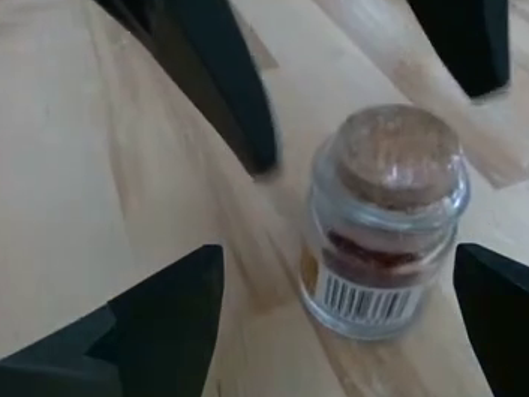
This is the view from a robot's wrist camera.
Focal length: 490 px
- end effector lateral offset to the jar at x=390, y=176: Right: 9 mm.
- the barcode label at x=366, y=306 L-R distance from jaws: Right: 7 mm.
- gripper advance to level with the barcode label at x=366, y=306: 12 mm.
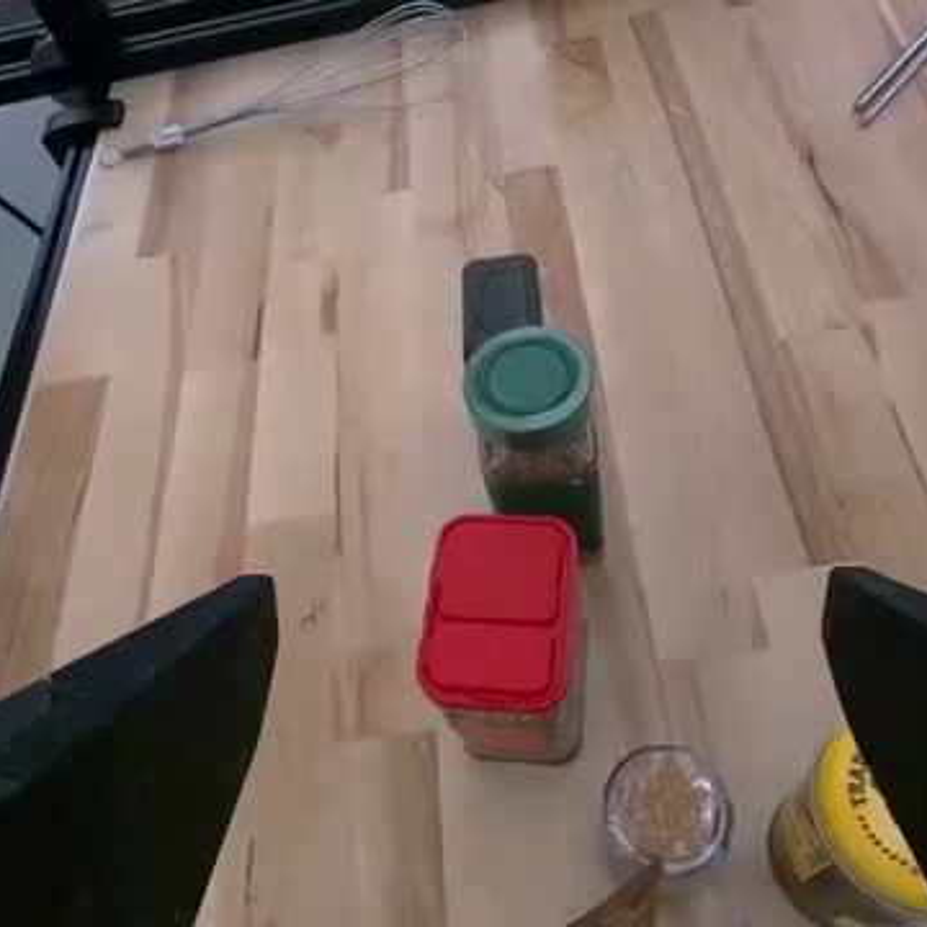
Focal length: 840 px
- end effector lateral offset to the small jar at x=503, y=634: Left: 3 mm.
- gripper advance to level with the small jar at x=503, y=634: 133 mm.
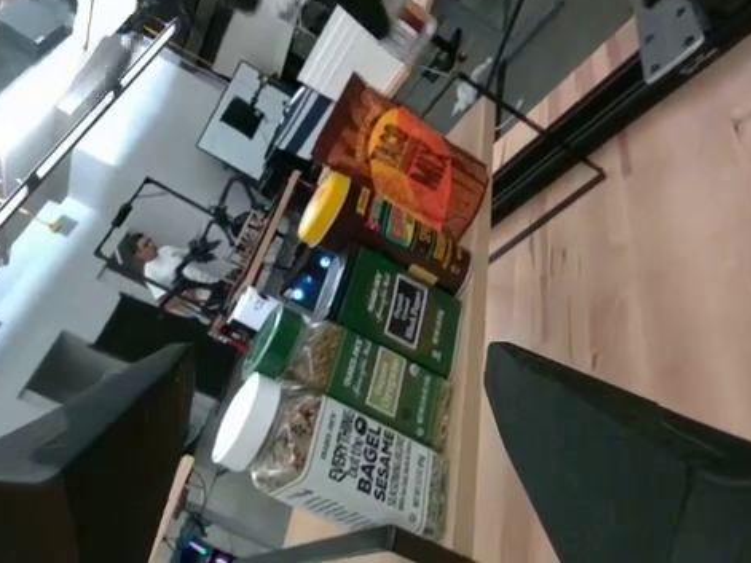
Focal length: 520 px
- gripper advance to level with the jar at x=330, y=461: 89 mm.
